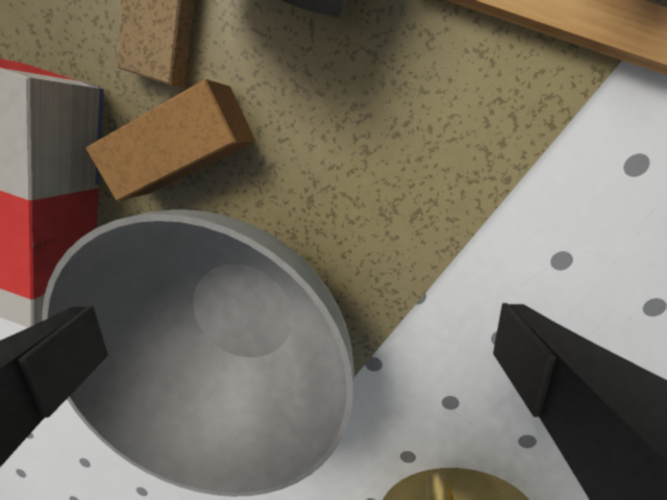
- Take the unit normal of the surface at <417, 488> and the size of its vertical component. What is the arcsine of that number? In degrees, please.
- 0 degrees
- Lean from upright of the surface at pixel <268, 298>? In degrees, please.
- 90 degrees
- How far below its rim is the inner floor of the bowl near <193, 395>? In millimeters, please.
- 50 mm
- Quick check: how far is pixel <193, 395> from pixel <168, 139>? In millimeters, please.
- 130 mm
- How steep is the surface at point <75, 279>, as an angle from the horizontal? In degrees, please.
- 81 degrees
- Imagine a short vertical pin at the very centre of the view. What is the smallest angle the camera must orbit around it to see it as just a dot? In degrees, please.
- 20 degrees
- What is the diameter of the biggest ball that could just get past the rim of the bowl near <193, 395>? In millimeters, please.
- 123 mm
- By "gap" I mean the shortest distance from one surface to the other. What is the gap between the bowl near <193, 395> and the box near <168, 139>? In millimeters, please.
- 17 mm
